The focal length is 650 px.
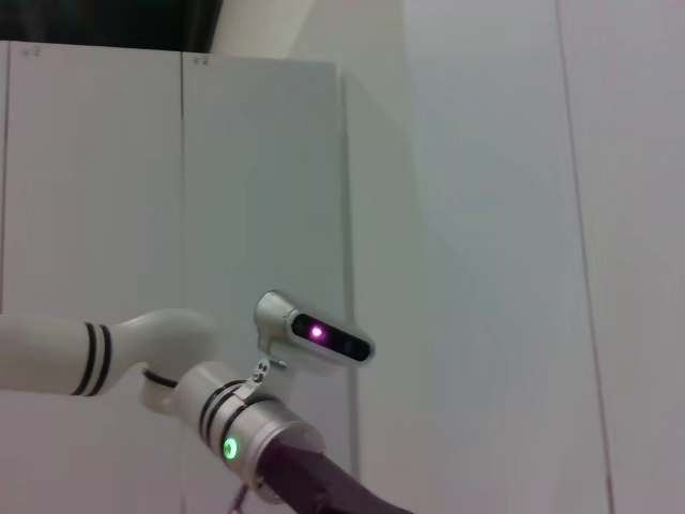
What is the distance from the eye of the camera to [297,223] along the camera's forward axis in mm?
1514

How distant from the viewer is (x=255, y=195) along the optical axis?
150.2 cm

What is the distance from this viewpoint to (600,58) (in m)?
0.703

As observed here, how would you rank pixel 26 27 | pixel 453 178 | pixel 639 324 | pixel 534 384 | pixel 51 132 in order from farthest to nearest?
pixel 26 27, pixel 51 132, pixel 453 178, pixel 534 384, pixel 639 324

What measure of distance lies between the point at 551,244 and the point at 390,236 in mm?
513

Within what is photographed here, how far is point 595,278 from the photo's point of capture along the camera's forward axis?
71.7 centimetres

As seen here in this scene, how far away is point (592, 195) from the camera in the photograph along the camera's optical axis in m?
0.718

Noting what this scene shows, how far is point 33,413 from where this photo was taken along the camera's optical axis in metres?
1.361

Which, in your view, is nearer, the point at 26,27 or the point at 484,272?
the point at 484,272

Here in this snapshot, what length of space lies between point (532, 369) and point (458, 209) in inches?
11.15

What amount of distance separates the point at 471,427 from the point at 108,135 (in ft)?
3.324

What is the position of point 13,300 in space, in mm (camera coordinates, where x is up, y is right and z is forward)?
(-85, -707, 1375)

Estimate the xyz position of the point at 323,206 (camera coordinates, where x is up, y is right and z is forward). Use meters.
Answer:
(0.128, -0.062, 1.531)

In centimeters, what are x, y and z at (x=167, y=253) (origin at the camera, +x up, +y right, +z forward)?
(1.5, -40.7, 144.8)

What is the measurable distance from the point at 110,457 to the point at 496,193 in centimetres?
99.9

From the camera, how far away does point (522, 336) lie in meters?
0.843

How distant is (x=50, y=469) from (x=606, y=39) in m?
1.298

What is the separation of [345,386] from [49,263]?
0.697 metres

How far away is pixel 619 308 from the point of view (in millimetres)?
685

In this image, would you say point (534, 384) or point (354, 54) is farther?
point (354, 54)

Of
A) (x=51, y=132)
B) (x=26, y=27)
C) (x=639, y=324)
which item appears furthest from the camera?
(x=26, y=27)

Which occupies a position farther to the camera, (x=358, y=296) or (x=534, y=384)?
(x=358, y=296)

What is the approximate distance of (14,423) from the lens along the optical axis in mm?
1352
